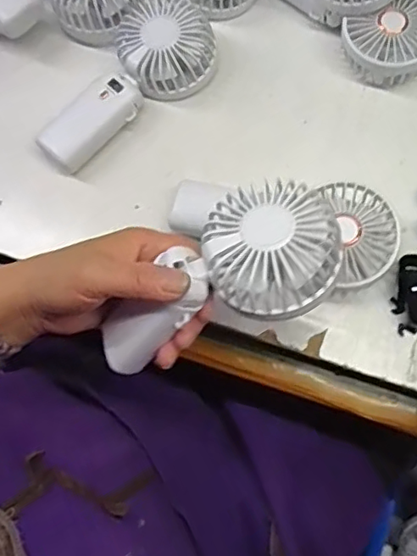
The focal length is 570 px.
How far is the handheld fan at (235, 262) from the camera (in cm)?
35.0
